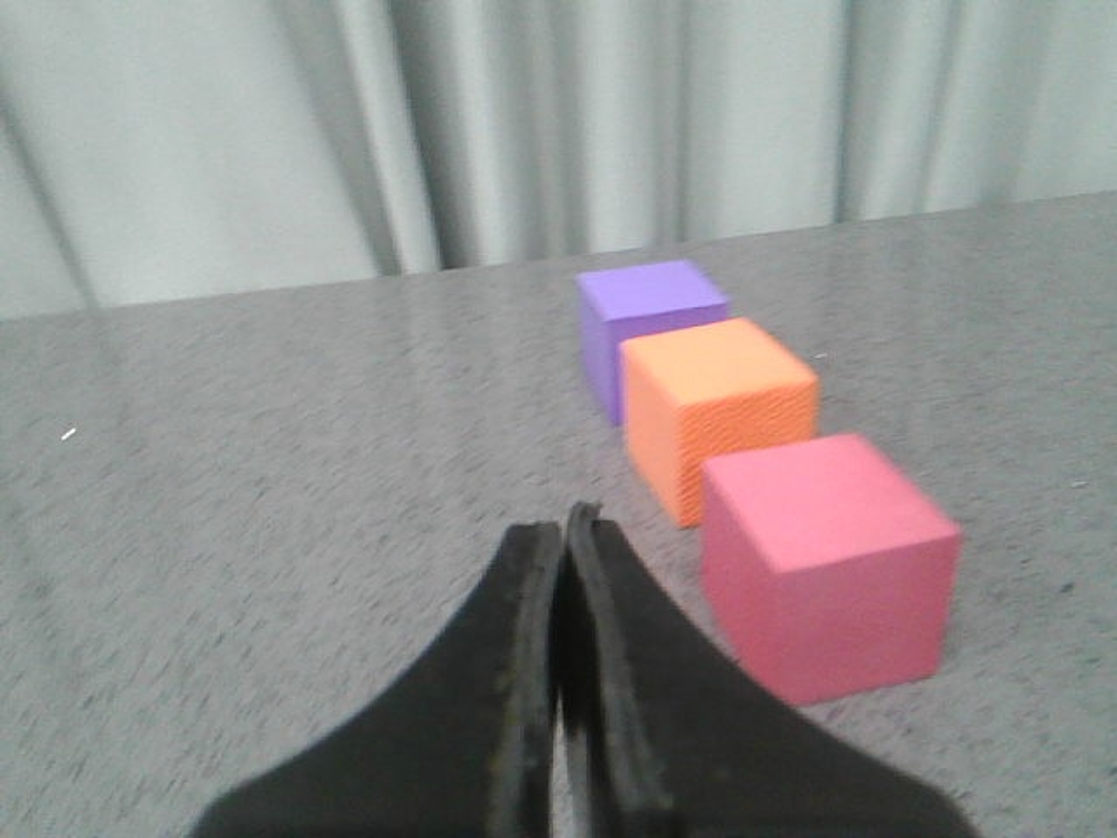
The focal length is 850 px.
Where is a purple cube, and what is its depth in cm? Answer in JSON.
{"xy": [653, 297], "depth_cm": 41.4}
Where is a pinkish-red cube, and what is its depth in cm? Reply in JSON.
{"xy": [828, 557], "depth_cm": 24.5}
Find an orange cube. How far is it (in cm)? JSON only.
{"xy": [719, 388], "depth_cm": 33.3}
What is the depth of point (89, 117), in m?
0.549
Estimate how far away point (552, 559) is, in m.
0.107
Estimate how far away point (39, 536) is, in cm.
37.6
